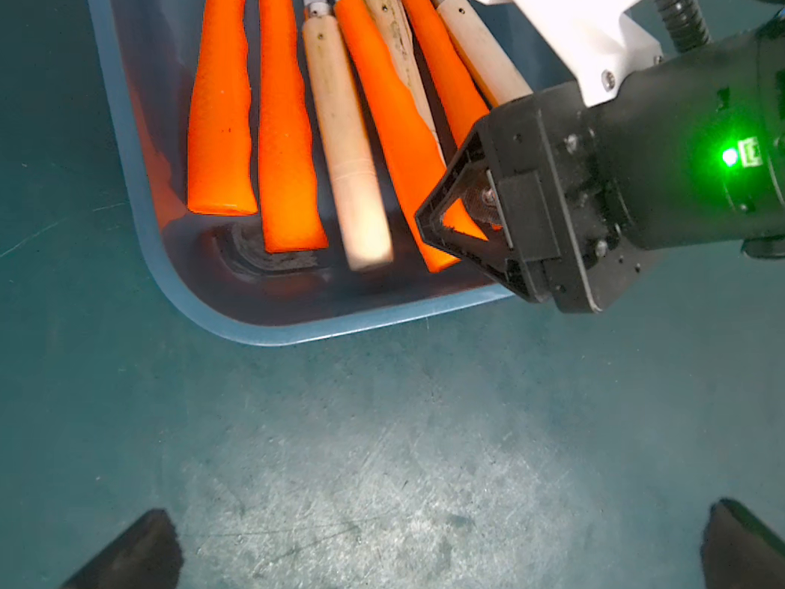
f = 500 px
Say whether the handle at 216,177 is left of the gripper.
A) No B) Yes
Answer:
B
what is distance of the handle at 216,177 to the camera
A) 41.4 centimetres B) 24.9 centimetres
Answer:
B
